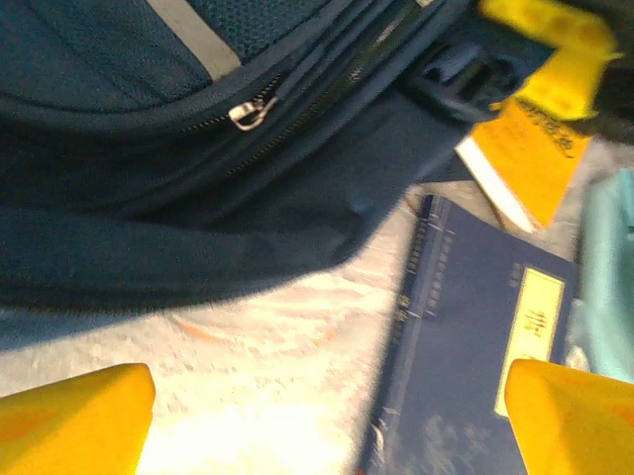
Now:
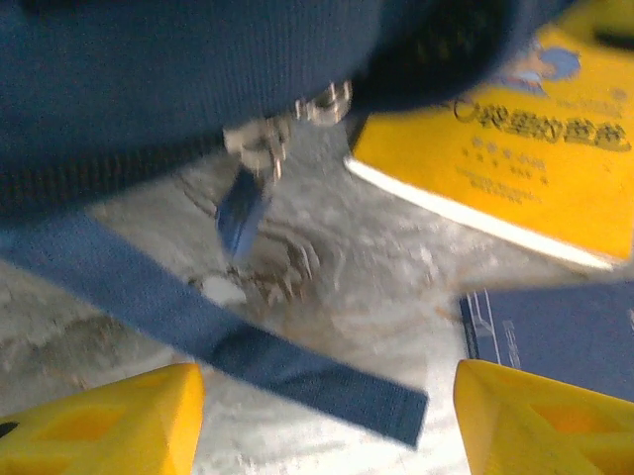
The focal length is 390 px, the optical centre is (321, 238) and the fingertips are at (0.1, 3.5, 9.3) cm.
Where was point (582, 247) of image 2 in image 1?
[522, 204]
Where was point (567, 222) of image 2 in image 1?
[523, 182]
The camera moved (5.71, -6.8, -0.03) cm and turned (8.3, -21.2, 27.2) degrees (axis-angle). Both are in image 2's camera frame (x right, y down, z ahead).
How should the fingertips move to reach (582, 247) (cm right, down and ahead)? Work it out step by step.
Match in image 1: (522, 204)
Lens distortion: small
Corrected for the turn = (522, 204) rotated by (-8.3, 21.2, -27.2) degrees = (705, 104)
Disparity in y = 104 − 247 = -143 px
Pixels from centre = 104 − 238 = -134 px
Depth = (focal length × move down − pixels from centre × move ahead) ÷ disparity = (390 × (-6.8) − (-134) × (-0.03)) ÷ (-143) = (-2652 − 4.02) ÷ (-143) = -2656.02 ÷ (-143) = 18.6 cm
Right of the camera ≈ 12.7 cm
Down from the camera ≈ 0.5 cm
Offset = (right, down, depth) − fingertips = (12.7, 0.5, 18.6) − (0.1, 3.5, 9.3) = (12.6, -3.0, 9.3) cm
Between the fingers? no
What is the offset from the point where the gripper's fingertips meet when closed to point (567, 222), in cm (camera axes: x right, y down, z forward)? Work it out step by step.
Match in image 1: (523, 182)
Lens distortion: small
Corrected for the turn = (523, 182) rotated by (-8.3, 21.2, -27.2) degrees = (688, 81)
Disparity in y = 81 − 222 = -141 px
Pixels from centre = 81 − 238 = -157 px
Depth = (focal length × move down − pixels from centre × move ahead) ÷ disparity = (390 × (-6.8) − (-157) × (-0.03)) ÷ (-141) = (-2652 − 4.71) ÷ (-141) = -2656.71 ÷ (-141) = 18.8 cm
Right of the camera = (x − centre x) × depth ÷ focal length = (567 − 321) × 18.8 ÷ 390 = 11.9 cm
Down from the camera = (y − centre y) × depth ÷ focal length = (222 − 238) × 18.8 ÷ 390 = -0.8 cm
Offset = (right, down, depth) − fingertips = (11.9, -0.8, 18.8) − (0.1, 3.5, 9.3) = (11.8, -4.3, 9.5) cm
Between the fingers? no
